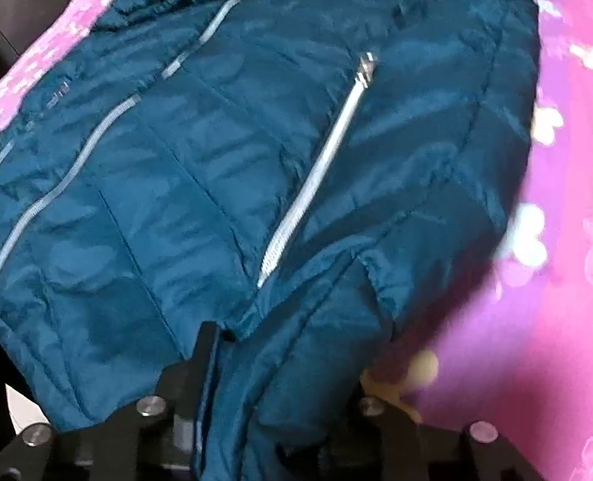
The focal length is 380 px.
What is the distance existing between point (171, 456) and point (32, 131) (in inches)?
14.21

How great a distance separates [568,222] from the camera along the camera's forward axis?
147 mm

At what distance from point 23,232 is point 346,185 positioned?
20.4cm

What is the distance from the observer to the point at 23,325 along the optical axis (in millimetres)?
168

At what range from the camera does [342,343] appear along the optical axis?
9.1cm

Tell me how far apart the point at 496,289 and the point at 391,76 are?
5.15 inches

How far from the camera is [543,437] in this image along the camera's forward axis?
106 millimetres

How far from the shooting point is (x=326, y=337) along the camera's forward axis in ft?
0.301

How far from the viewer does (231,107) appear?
0.697 ft

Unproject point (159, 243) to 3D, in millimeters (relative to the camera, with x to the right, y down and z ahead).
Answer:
(-66, 1, 174)

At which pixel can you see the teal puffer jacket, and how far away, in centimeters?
(271, 137), 19.3 centimeters

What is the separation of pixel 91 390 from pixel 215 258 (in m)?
0.084

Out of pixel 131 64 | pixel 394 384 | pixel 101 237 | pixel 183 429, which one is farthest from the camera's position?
pixel 131 64

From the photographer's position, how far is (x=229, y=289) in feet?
0.500

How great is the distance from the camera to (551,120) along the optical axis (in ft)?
0.590

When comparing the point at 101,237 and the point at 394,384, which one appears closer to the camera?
the point at 394,384

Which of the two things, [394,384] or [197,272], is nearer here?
[394,384]

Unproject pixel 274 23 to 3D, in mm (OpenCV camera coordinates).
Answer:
(-13, -168, 257)
